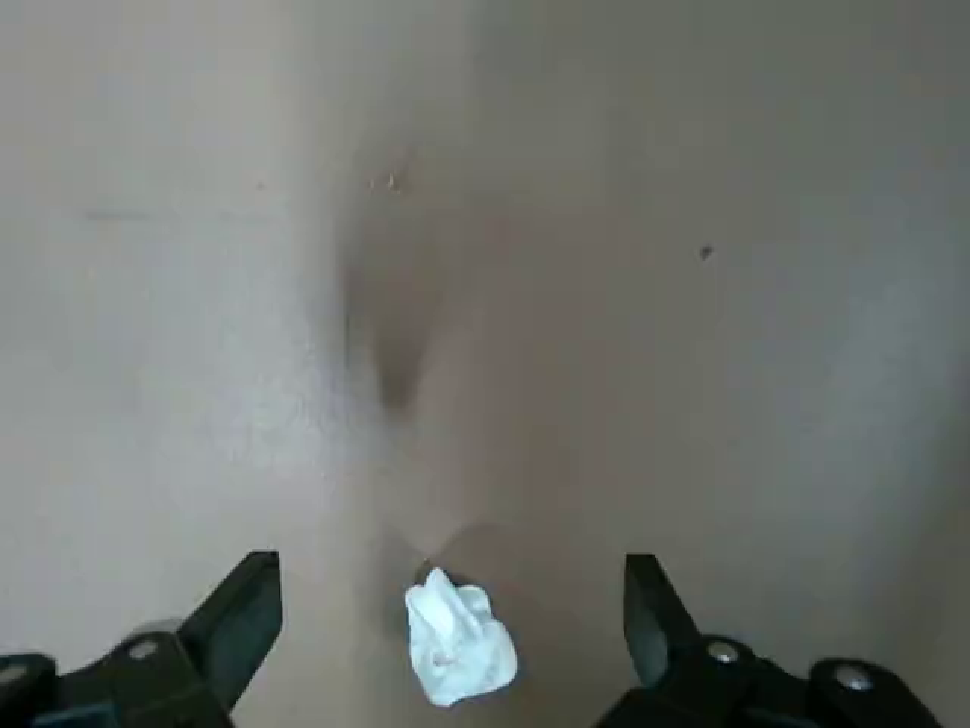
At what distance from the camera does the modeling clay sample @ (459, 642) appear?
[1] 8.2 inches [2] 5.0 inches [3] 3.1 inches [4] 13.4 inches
[1]
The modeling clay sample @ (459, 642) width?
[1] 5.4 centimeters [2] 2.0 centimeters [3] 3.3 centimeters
[3]
